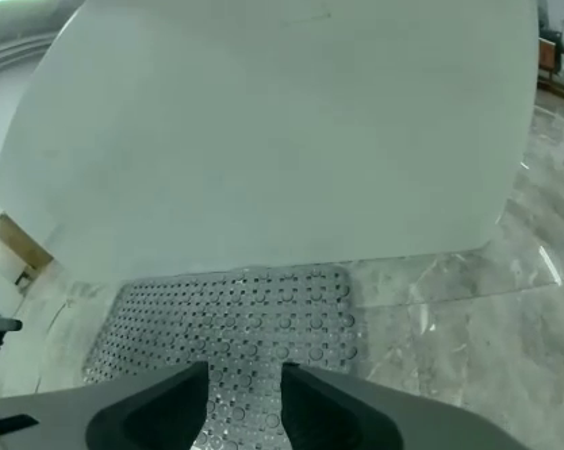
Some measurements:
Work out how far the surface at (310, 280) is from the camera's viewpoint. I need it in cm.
42.3 cm

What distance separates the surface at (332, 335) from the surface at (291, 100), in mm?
362 mm

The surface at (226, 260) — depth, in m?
0.468 m

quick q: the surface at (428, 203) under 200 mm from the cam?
No

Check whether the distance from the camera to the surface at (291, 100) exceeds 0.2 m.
Yes

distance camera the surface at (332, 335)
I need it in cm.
32.0 cm

